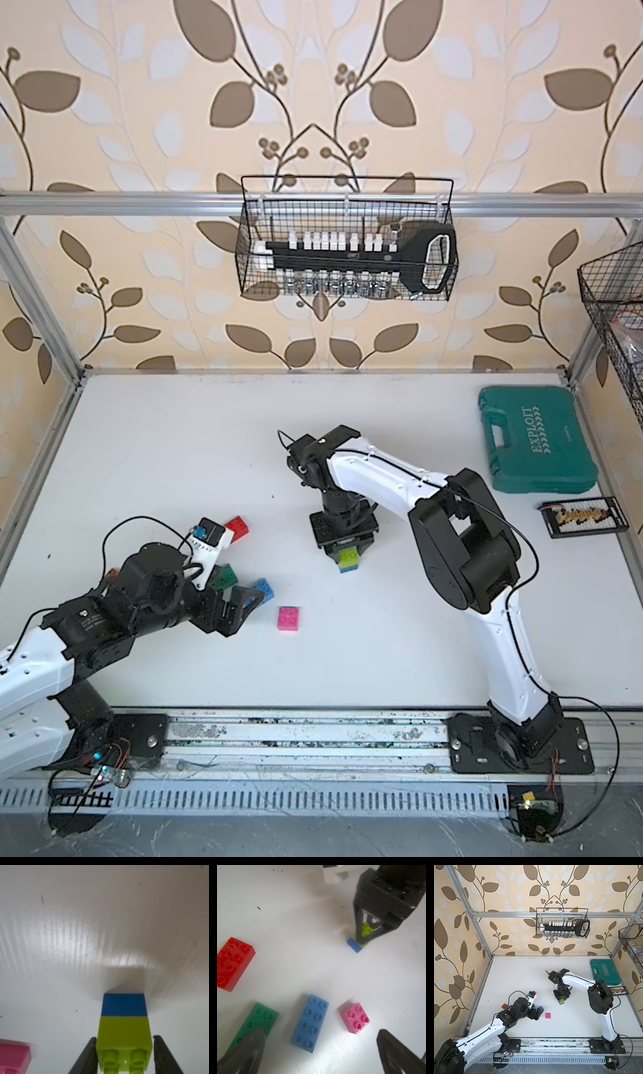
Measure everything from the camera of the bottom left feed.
Tell me the up/down offset of the lime brick at (124, 1036) relative to the end effector's line of sight in the wrist image. Use a full sentence. -> The TCP, moving up or down in the tool frame to center on the lime brick at (124, 1036), needs to go 1.6 cm up.
Tell me how far into the scene the lime brick at (124, 1036) sits, measured from the camera. Use a full sentence. -> The photo places the lime brick at (124, 1036) at a depth of 8.3 cm.
